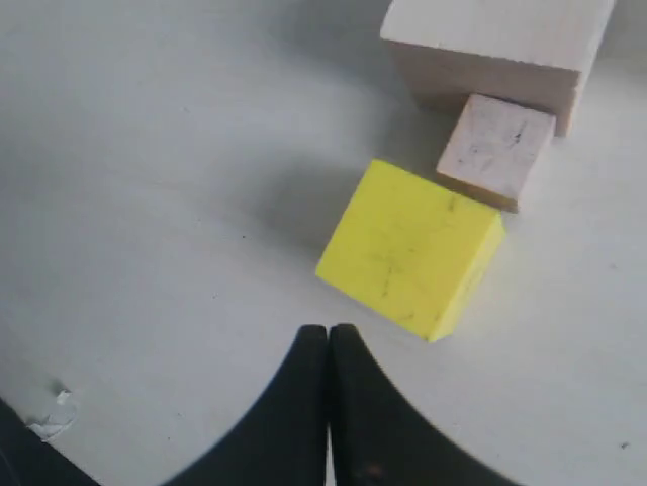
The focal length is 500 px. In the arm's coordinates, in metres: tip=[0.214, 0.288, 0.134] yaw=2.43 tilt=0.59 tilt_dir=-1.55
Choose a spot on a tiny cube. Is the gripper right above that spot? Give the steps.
Tiny cube: pixel (499, 137)
Going straight down, the gripper lands at: (414, 320)
Gap right in the image ~ 0.032 m
Gap up in the image ~ 0.081 m
Image right, in the arm's axes = (cos(yaw), sin(yaw)) = (cos(2.43), sin(2.43)) = (-0.757, 0.653)
Image up, in the arm's axes = (-sin(yaw), cos(yaw)) = (-0.653, -0.757)
Move = gap right * image right + gap up * image up = 0.032 * (-0.757, 0.653) + 0.081 * (-0.653, -0.757) = (-0.077, -0.040) m
Goal = tip + move = (0.214, 0.288) + (-0.077, -0.040) = (0.137, 0.248) m
Length of the move = sqrt((-0.077)**2 + (-0.040)**2) = 0.087 m
Lined up (within 0.02 m)? 0.087 >= 0.02, so no
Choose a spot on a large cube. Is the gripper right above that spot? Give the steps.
Large cube: pixel (527, 53)
Going straight down, the gripper lands at: (414, 320)
Gap right in the image ~ 0.044 m
Gap up in the image ~ 0.101 m
Image right, in the arm's axes = (cos(yaw), sin(yaw)) = (cos(2.43), sin(2.43)) = (-0.757, 0.653)
Image up, in the arm's axes = (-sin(yaw), cos(yaw)) = (-0.653, -0.757)
Move = gap right * image right + gap up * image up = 0.044 * (-0.757, 0.653) + 0.101 * (-0.653, -0.757) = (-0.099, -0.048) m
Goal = tip + move = (0.214, 0.288) + (-0.099, -0.048) = (0.115, 0.240) m
Length of the move = sqrt((-0.099)**2 + (-0.048)**2) = 0.110 m
Lined up (within 0.02 m)? 0.110 >= 0.02, so no
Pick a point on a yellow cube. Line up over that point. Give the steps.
Yellow cube: pixel (411, 247)
Going straight down, the gripper lands at: (414, 320)
Gap right in the image ~ -0.002 m
Gap up in the image ~ 0.030 m
Image right, in the arm's axes = (cos(yaw), sin(yaw)) = (cos(2.43), sin(2.43)) = (-0.757, 0.653)
Image up, in the arm's axes = (-sin(yaw), cos(yaw)) = (-0.653, -0.757)
Move = gap right * image right + gap up * image up = -0.002 * (-0.757, 0.653) + 0.030 * (-0.653, -0.757) = (-0.018, -0.024) m
Goal = tip + move = (0.214, 0.288) + (-0.018, -0.024) = (0.196, 0.264) m
Length of the move = sqrt((-0.018)**2 + (-0.024)**2) = 0.030 m
Already lined up (within 0.02 m)? 0.030 >= 0.02, so no
